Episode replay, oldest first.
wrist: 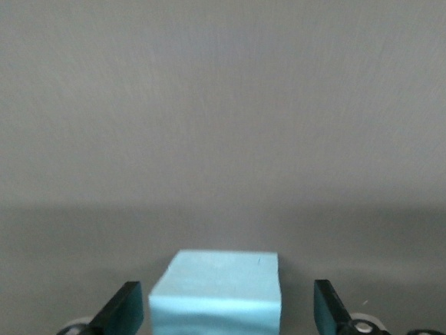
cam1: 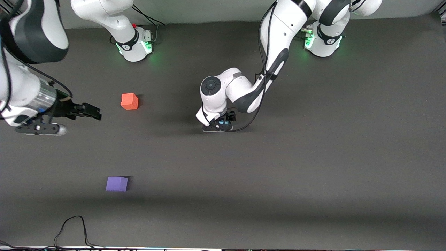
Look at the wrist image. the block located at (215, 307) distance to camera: 13.5 cm
